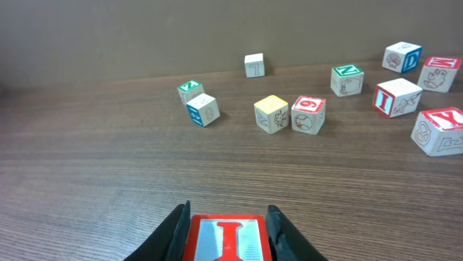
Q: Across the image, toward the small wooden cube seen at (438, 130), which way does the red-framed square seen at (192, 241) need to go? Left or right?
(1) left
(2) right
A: (2)
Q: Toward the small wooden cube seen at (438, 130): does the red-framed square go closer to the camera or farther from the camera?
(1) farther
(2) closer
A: (1)
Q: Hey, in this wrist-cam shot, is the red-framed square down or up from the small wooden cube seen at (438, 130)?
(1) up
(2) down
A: (2)
